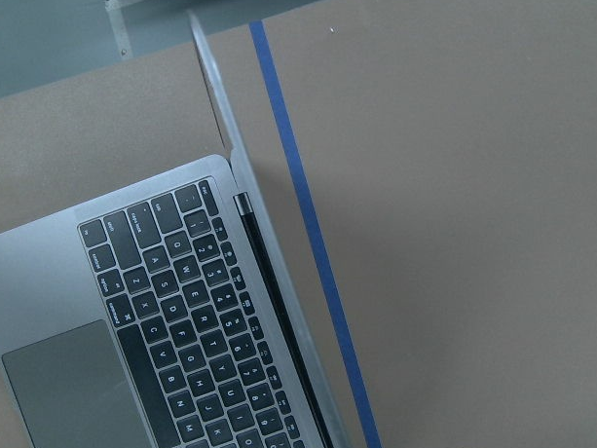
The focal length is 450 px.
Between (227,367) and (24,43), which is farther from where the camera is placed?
(24,43)

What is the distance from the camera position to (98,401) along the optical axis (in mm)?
348

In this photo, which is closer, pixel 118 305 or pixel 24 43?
pixel 118 305

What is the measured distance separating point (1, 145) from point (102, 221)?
0.349 feet

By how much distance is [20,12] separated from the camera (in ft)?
4.193

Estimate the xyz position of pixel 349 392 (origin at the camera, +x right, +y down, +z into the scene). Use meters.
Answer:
(0.039, 0.129, 0.347)

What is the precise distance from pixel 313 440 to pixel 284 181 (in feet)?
0.649

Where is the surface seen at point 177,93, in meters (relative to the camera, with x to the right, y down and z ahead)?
(-0.094, -0.101, 0.352)

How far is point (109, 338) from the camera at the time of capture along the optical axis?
1.138 feet

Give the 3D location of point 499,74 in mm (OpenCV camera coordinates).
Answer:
(150, -112, 336)

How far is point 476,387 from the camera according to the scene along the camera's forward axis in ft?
1.118

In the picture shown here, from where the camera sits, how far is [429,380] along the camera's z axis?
34.3cm

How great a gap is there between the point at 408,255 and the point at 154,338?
20.3cm

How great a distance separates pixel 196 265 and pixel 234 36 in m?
0.179

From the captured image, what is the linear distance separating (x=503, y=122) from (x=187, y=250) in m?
0.256

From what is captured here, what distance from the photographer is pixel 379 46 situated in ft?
1.122

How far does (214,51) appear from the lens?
0.350m

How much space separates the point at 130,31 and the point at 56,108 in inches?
40.95

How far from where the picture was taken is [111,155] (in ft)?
1.165

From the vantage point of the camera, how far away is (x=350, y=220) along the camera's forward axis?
13.60 inches
